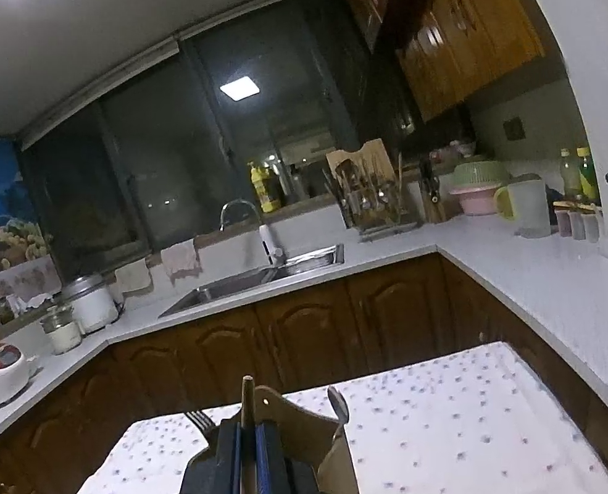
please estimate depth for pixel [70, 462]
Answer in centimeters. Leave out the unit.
95.1

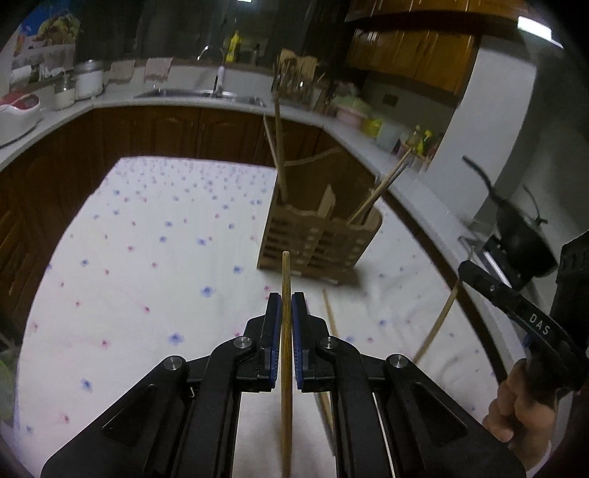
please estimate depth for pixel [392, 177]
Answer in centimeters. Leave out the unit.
29.0

